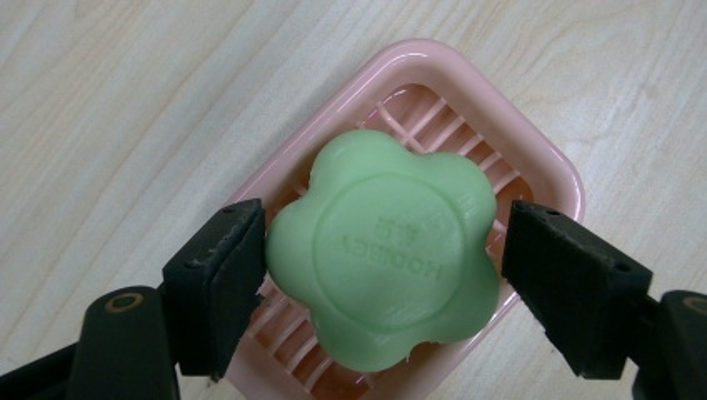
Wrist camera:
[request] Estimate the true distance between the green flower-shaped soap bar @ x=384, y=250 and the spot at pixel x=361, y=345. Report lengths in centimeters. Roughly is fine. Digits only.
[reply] 3
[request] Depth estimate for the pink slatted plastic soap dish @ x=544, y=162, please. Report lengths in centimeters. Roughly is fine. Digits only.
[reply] 12
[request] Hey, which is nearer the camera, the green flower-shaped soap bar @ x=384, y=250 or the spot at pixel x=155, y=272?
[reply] green flower-shaped soap bar @ x=384, y=250
